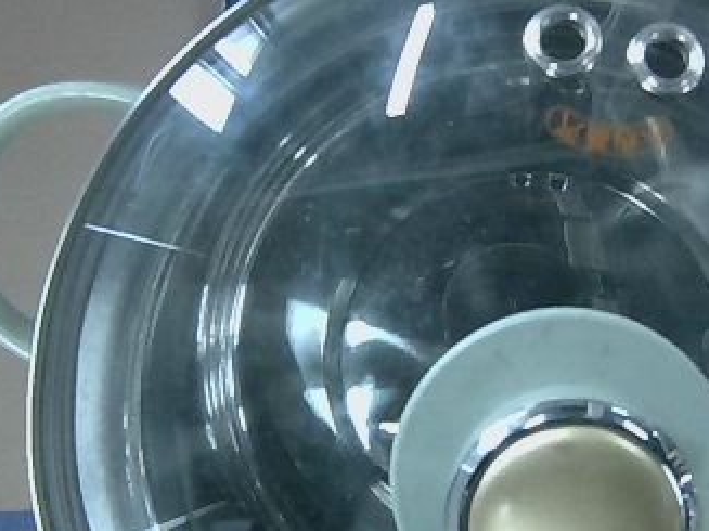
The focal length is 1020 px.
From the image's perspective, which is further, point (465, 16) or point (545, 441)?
point (465, 16)

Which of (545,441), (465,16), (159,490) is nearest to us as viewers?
(545,441)

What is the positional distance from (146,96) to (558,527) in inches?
5.08

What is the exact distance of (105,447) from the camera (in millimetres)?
248

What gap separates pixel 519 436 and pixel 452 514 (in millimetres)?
19

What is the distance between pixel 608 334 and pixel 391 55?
0.290 ft

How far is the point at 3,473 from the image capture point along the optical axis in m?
0.39

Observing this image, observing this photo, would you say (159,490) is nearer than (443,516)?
No

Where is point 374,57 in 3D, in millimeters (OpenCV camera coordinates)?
(5, -48, 237)

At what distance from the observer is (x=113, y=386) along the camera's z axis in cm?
24.8

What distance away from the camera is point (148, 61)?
14.43 inches

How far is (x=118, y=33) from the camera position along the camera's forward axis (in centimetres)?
36.7

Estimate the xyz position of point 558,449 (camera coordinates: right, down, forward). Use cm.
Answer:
(3.5, 3.1, 16.9)

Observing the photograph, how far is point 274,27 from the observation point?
0.23 meters

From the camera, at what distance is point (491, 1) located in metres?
0.23

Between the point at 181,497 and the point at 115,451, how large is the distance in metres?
0.02

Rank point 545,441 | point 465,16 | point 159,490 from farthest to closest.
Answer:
point 159,490 > point 465,16 > point 545,441

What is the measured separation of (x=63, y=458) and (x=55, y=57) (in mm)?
175

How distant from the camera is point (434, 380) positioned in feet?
0.64

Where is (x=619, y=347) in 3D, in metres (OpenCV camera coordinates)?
(0.050, 0.015, 0.186)

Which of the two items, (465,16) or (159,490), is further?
(159,490)

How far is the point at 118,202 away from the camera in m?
0.24
